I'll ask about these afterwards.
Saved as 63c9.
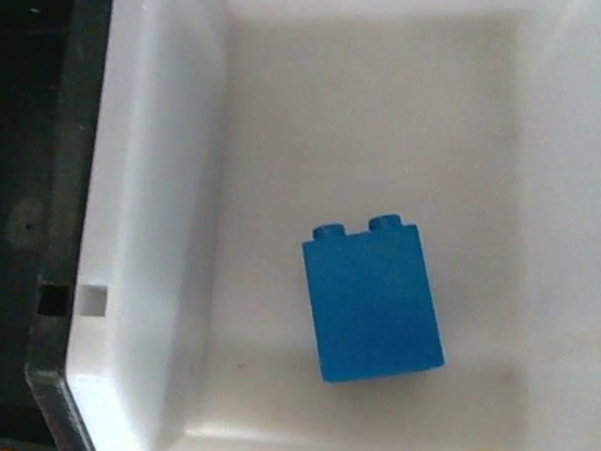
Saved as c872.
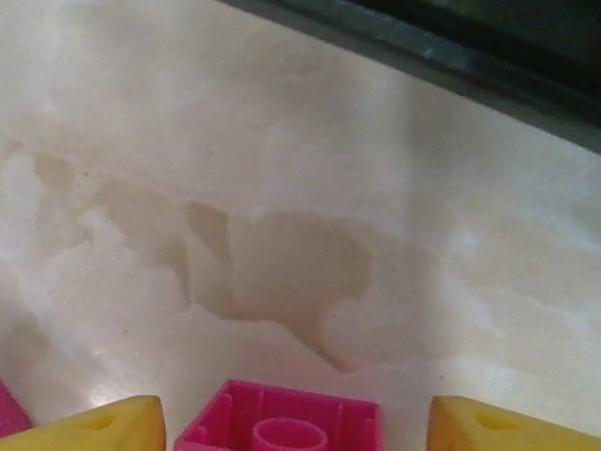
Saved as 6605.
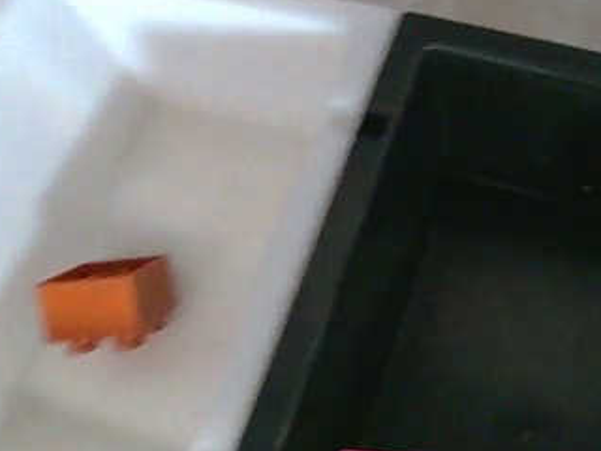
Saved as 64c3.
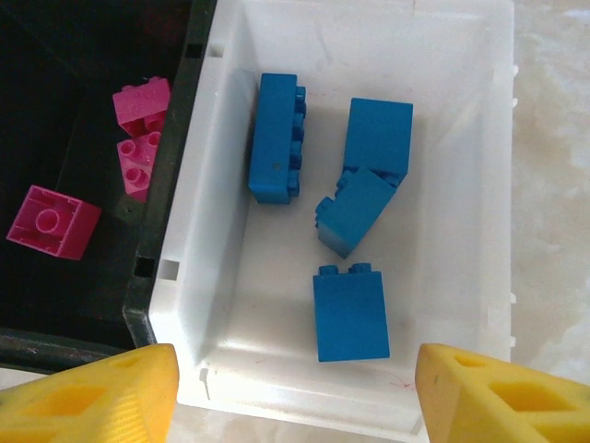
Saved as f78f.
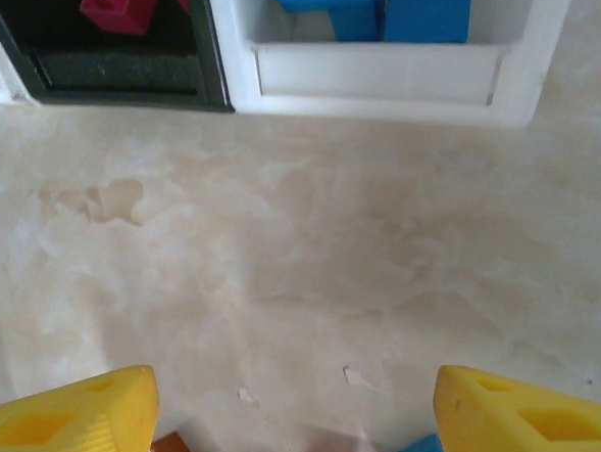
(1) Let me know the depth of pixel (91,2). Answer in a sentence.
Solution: Measured from the camera, pixel (91,2) is 22.3 cm away.
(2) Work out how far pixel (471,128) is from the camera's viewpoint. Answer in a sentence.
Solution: Along the camera's viewing axis, pixel (471,128) is 18.0 cm out.
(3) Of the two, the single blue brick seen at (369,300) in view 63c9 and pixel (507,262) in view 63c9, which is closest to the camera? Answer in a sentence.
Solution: Between the single blue brick seen at (369,300) in view 63c9 and pixel (507,262) in view 63c9, the lens is nearest to the single blue brick seen at (369,300) in view 63c9.
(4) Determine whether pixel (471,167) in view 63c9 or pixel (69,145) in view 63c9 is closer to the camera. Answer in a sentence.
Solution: When pixel (471,167) in view 63c9 and pixel (69,145) in view 63c9 are compared by distance to the camera, the closer is pixel (69,145) in view 63c9.
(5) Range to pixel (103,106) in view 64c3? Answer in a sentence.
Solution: From where the picture was taken, pixel (103,106) in view 64c3 is about 23.0 cm away.
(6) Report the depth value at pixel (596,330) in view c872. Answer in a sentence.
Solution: The range from the camera to pixel (596,330) in view c872 is 10.0 cm.
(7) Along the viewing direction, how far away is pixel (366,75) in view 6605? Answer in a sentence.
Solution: Seen from the camera, pixel (366,75) in view 6605 lies at a depth of 19.0 cm.
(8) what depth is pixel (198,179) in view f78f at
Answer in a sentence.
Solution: The photo places pixel (198,179) in view f78f at a depth of 21.3 cm.
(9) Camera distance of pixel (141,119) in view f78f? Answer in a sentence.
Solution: Along the camera's viewing axis, pixel (141,119) in view f78f is 23.1 cm out.
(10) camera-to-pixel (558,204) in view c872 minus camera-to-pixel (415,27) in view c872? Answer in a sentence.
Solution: The depth of pixel (558,204) in view c872 exceeds that of pixel (415,27) in view c872 by 2.8 cm.
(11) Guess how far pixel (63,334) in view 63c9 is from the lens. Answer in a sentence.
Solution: The camera sees pixel (63,334) in view 63c9 at a depth of 12.7 cm.
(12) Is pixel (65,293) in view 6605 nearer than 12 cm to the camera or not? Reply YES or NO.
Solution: NO
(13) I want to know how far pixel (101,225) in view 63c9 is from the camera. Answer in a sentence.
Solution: As far as I can tell, pixel (101,225) in view 63c9 is 13.3 cm from the camera.
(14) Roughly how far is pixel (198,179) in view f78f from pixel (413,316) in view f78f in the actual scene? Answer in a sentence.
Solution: The vector from pixel (198,179) in view f78f to pixel (413,316) in view f78f has a length of 12.7 cm.
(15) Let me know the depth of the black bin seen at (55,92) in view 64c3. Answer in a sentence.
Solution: The black bin seen at (55,92) in view 64c3 lies at roughly 21.1 cm from the camera.
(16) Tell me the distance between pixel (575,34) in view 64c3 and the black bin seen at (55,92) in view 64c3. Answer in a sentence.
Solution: The real-world distance between pixel (575,34) in view 64c3 and the black bin seen at (55,92) in view 64c3 is approximately 31.8 cm.
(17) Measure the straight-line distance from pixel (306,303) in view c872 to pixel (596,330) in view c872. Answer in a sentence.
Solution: Between pixel (306,303) in view c872 and pixel (596,330) in view c872, the distance is 5.5 cm.
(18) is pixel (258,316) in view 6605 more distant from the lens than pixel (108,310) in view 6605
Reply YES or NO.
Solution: NO
